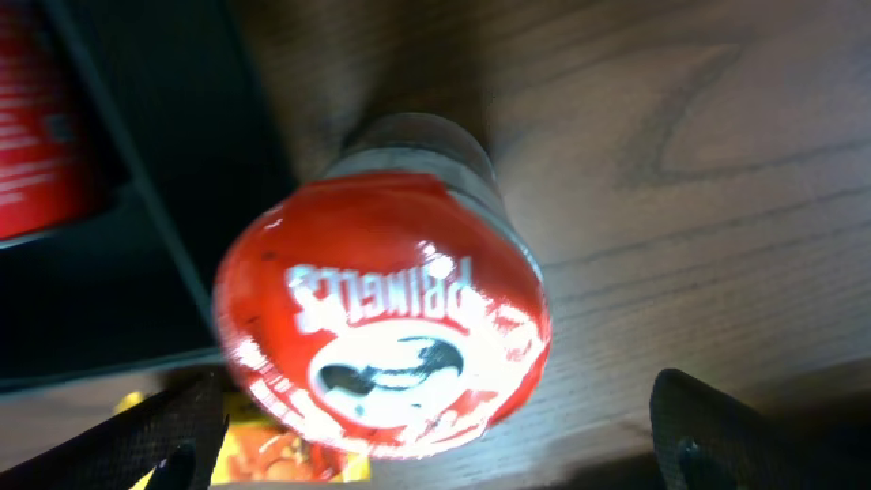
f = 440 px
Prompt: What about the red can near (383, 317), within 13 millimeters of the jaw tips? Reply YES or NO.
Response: NO

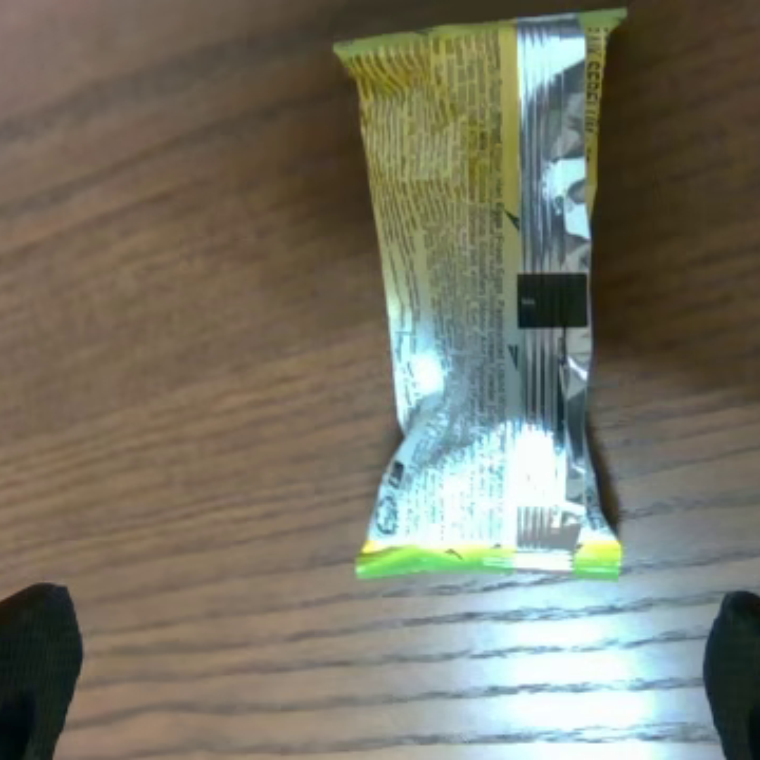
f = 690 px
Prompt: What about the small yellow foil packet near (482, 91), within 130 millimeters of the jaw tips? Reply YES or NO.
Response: YES

